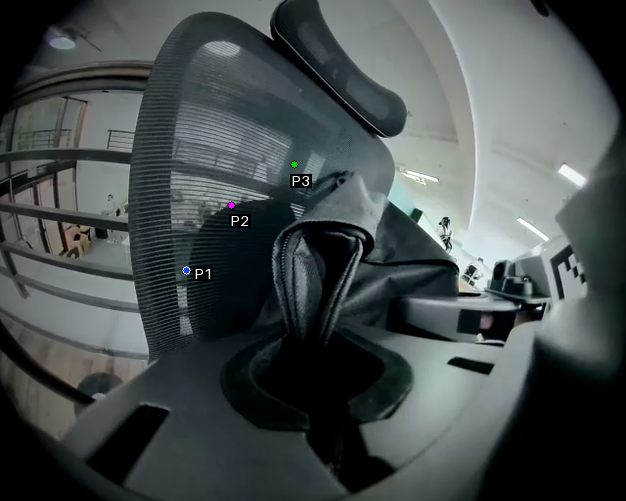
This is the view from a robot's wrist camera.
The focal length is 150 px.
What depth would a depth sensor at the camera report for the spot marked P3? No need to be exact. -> 189 millimetres
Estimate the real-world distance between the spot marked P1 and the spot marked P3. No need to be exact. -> 189 millimetres
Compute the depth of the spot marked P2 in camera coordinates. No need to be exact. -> 151 millimetres
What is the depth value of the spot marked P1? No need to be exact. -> 131 millimetres
